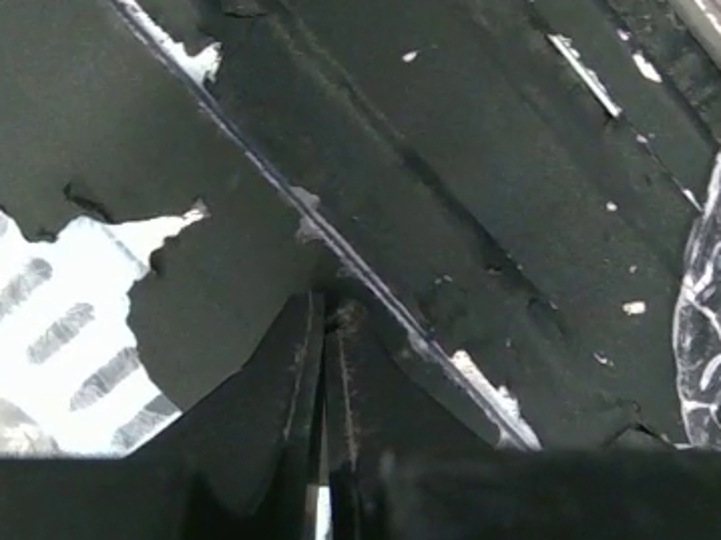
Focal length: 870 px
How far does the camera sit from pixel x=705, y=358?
Looks like 6.3 inches.

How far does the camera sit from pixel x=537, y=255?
Looks like 6.0 inches.

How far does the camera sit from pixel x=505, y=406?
Looks like 6.4 inches.

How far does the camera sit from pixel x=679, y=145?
Looks like 5.8 inches.

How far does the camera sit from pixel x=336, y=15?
Looks like 5.5 inches.

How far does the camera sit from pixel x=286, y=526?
Looks like 3.2 inches.

